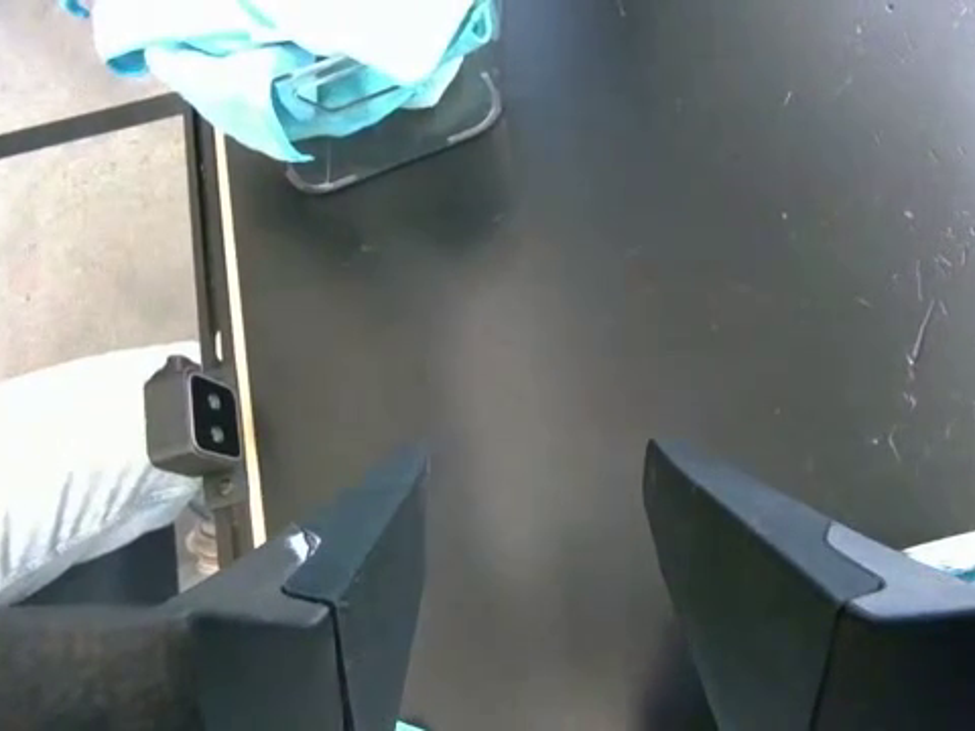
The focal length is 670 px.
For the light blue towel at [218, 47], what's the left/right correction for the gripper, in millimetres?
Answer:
140 mm to the left to line up with the light blue towel at [218, 47].
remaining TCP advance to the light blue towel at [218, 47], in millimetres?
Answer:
Approximately 246 mm.
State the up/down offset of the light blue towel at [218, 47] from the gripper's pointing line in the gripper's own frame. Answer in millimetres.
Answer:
You need 86 mm up.
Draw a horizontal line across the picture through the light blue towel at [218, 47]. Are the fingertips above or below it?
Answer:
The fingertips appear below the light blue towel at [218, 47] in the picture.
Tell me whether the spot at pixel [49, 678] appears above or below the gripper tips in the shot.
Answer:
The spot at pixel [49, 678] appears below the gripper tips in the shot.
